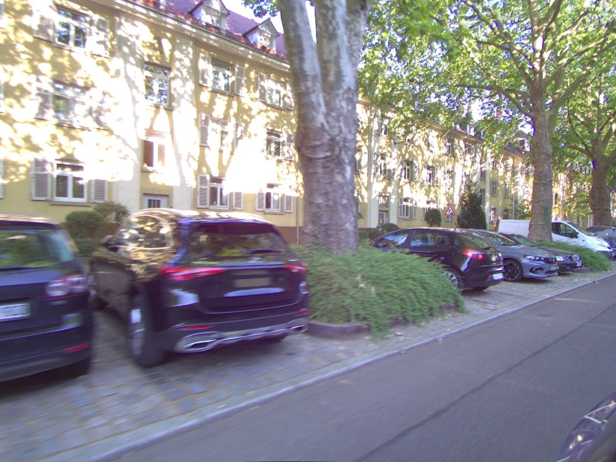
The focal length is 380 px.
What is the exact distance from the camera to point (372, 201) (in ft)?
89.8

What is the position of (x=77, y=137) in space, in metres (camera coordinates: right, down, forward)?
(-9.17, -3.58, 14.71)

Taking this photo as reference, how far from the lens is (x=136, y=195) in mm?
16176

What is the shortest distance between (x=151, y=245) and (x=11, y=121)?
43.6 ft

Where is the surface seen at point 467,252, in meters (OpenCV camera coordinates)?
(3.37, 0.43, 8.31)

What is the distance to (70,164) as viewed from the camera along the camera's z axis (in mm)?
14911

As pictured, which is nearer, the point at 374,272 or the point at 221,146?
the point at 374,272

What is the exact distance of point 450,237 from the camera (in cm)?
877

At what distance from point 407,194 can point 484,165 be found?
606 inches

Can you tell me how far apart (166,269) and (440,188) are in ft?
110

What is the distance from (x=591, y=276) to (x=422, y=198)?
20196 millimetres

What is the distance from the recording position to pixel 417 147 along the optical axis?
1247 inches

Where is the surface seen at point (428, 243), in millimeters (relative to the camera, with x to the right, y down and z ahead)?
(2936, 281, 9488)

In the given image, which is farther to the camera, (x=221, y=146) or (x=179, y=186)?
(x=221, y=146)

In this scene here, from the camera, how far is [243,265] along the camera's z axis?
12.3 ft

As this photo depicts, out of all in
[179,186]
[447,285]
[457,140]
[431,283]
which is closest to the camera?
[431,283]

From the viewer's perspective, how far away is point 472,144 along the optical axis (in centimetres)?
3844

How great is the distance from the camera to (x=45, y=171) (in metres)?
13.9

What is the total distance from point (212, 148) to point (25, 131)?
7729 mm

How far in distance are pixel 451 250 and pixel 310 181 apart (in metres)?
3.69

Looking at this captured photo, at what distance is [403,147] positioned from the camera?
3020 cm

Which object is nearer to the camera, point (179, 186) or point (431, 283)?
point (431, 283)

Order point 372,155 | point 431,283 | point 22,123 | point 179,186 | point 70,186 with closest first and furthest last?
1. point 431,283
2. point 22,123
3. point 70,186
4. point 179,186
5. point 372,155
